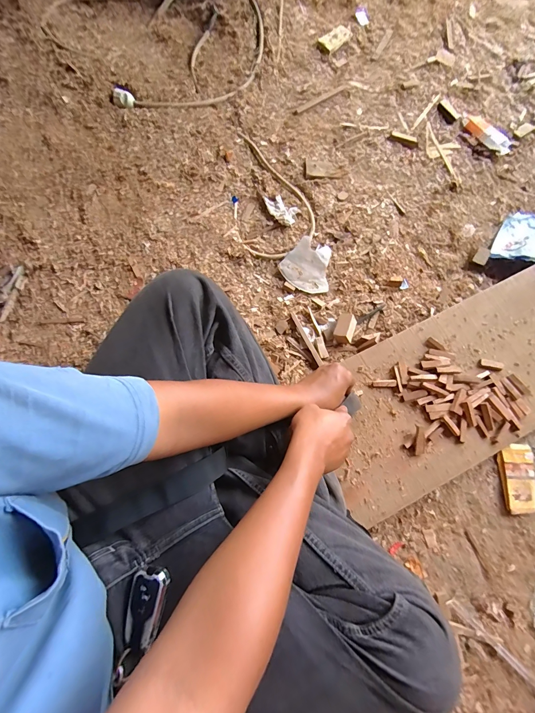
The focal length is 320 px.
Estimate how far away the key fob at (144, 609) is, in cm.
34.8
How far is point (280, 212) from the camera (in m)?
0.75
